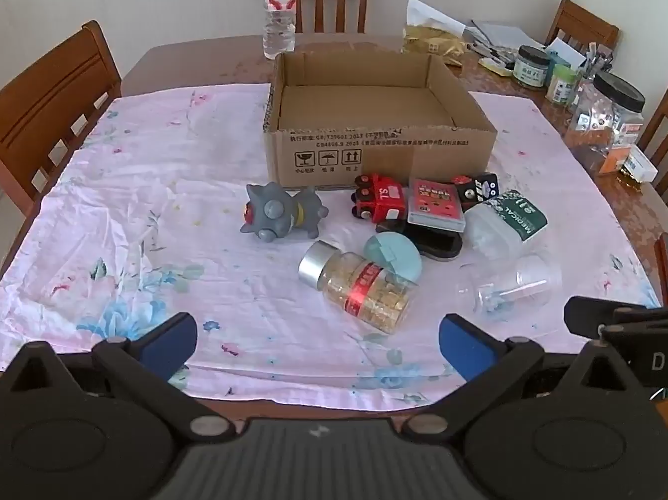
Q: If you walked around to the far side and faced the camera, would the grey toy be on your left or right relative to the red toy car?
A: Right
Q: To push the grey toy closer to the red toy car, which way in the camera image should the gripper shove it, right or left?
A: Right
